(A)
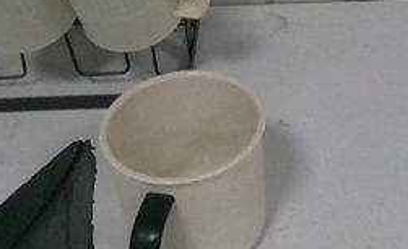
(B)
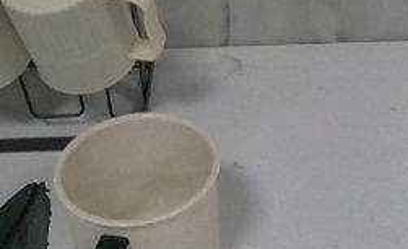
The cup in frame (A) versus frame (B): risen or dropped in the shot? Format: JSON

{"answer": "risen"}

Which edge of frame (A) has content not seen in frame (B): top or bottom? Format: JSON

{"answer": "bottom"}

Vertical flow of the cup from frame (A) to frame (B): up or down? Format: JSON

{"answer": "down"}

